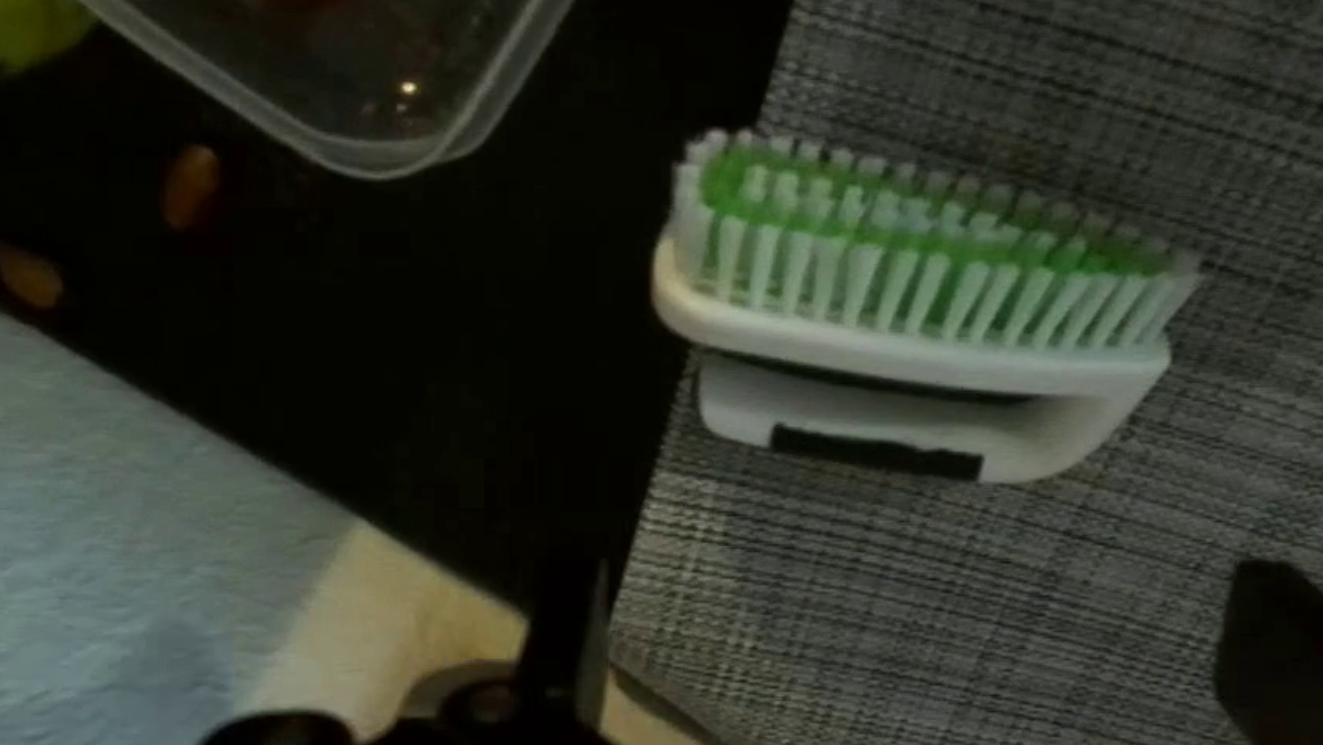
the white plastic hand brush measured length:
104 millimeters
true width of the white plastic hand brush:
58 millimeters
